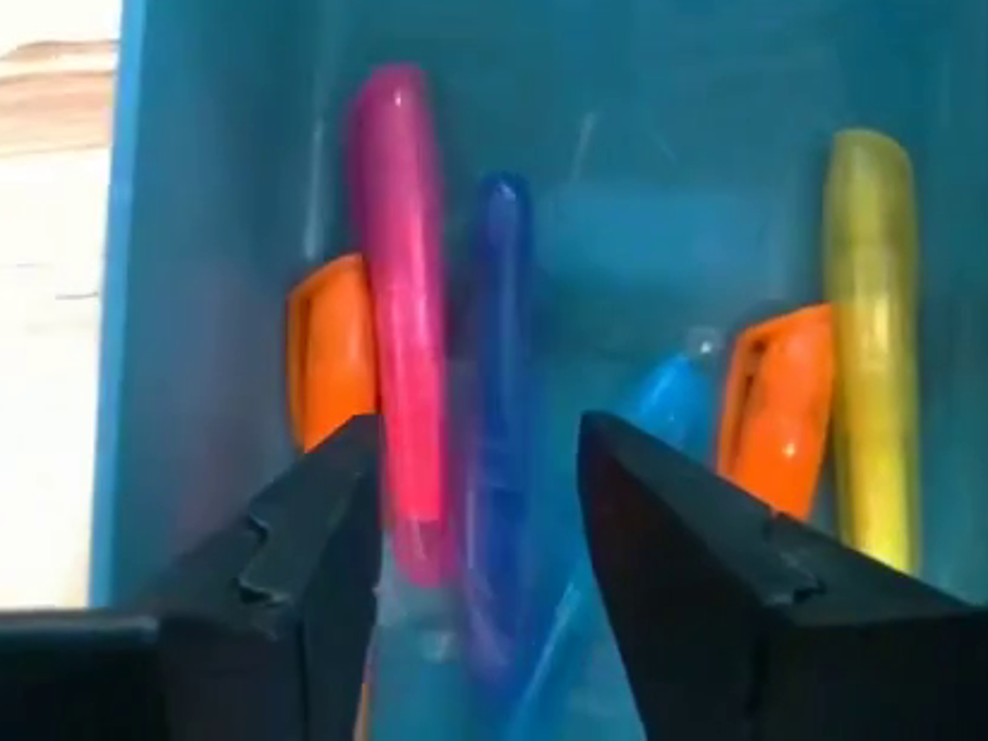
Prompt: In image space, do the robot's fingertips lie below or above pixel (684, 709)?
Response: above

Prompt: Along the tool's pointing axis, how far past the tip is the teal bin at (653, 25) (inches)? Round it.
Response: 2in

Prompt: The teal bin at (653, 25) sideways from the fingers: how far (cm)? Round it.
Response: 3cm to the right

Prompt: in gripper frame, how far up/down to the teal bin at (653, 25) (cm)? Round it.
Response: 5cm up

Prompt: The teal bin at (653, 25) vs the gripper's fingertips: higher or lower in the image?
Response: higher

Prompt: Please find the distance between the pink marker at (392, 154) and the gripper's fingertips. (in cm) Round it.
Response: 5cm

